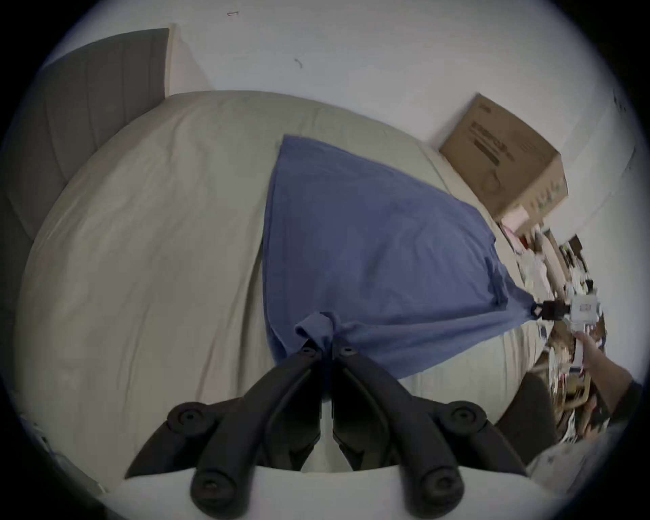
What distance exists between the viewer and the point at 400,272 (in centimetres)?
24.5

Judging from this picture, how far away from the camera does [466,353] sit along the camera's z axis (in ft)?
0.699

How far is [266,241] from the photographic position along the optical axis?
20.9 centimetres

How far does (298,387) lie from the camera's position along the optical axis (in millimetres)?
67

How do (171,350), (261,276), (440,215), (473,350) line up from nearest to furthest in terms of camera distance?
(171,350) < (261,276) < (473,350) < (440,215)

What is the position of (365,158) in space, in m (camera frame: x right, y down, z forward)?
(0.095, -0.240, 0.407)

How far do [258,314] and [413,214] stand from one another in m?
0.314

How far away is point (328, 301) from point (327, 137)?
41.7 centimetres

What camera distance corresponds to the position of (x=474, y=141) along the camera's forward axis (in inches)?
27.32

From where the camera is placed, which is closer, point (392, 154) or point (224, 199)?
point (224, 199)

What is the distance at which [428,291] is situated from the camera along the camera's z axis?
0.244 m

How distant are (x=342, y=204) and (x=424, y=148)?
82.8cm

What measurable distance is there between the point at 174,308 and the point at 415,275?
0.952ft

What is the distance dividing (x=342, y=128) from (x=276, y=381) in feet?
2.072

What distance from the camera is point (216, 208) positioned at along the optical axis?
0.211 m

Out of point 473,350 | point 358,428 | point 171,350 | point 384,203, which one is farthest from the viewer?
point 384,203

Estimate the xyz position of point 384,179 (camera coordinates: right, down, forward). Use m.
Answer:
(0.127, -0.174, 0.375)

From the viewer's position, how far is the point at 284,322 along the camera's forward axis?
0.169 meters

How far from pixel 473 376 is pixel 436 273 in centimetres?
17.6

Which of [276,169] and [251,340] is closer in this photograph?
[251,340]

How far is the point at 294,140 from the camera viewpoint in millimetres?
358

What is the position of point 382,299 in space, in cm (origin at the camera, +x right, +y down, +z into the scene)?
(6.6, 4.4, 21.4)
